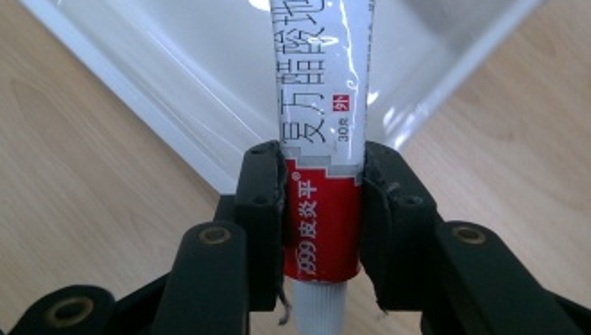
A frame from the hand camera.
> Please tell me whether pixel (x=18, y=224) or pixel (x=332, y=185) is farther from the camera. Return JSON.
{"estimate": "pixel (x=18, y=224)"}
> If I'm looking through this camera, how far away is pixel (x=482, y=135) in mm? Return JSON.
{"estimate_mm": 258}
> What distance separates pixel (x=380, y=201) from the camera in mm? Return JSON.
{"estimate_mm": 84}
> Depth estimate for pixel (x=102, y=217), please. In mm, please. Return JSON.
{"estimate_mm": 267}
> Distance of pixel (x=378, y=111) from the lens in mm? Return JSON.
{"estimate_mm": 258}
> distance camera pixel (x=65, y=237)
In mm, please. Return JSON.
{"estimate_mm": 268}
